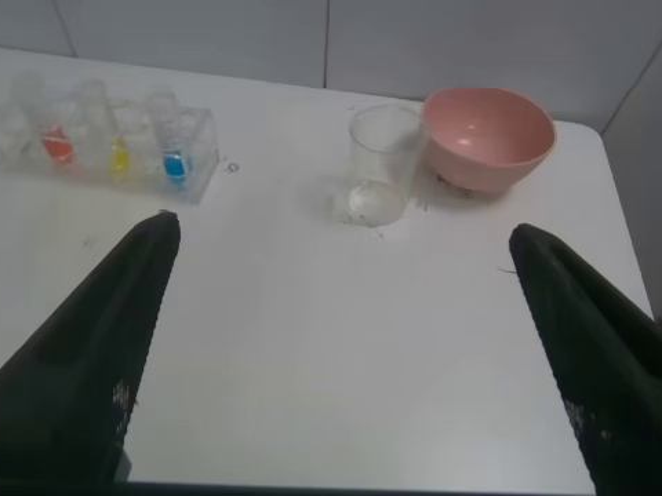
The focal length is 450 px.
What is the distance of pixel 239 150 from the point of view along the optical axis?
569mm

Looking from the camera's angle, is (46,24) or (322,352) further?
(46,24)

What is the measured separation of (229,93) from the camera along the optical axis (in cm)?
64.6

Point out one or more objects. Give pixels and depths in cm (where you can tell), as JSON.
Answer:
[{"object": "beaker", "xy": [382, 163]}, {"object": "tubes", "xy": [120, 152], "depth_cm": 49.1}]

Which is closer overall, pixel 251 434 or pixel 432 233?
pixel 251 434

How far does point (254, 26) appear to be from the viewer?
0.604m

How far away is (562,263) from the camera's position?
0.337 ft

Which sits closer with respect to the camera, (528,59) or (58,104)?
(58,104)

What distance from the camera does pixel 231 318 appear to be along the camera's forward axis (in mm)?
423

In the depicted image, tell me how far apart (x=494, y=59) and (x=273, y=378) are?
0.486 metres

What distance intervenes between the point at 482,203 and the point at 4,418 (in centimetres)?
52.7

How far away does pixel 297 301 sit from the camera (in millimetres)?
440

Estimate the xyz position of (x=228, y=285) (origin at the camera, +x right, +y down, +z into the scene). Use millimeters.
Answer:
(-104, 38, 446)

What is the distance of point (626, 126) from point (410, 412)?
20.77 inches

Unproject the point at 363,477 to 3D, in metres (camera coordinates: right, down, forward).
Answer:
(0.025, 0.179, 0.347)

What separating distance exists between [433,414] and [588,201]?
0.334 meters

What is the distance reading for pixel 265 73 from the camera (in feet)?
2.151

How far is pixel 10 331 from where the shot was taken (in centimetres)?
40.3
